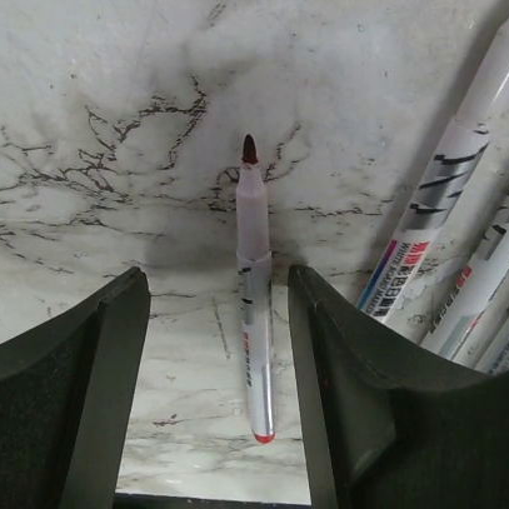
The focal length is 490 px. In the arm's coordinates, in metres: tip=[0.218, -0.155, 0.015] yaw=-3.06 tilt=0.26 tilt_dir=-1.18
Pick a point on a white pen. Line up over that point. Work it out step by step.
White pen: at (465, 139)
Where the gripper would land: (218, 269)
Offset right in the image ≈ 0.062 m
Offset up in the image ≈ 0.048 m
Image right, in the arm's axes = (cos(yaw), sin(yaw)) = (cos(-3.06), sin(-3.06)) = (-0.997, -0.082)
Image up, in the arm's axes = (-sin(yaw), cos(yaw)) = (0.082, -0.997)
Move = offset right × image right + offset up × image up = 0.062 × (-0.997, -0.082) + 0.048 × (0.082, -0.997) = (-0.058, -0.053) m
New position = tip + move = (0.218, -0.155) + (-0.058, -0.053) = (0.160, -0.208) m
Length of the move = √((-0.058)² + (-0.053)²) = 0.079 m
Lined up before the move (within 0.02 m)? 0.079 ≥ 0.02, so no
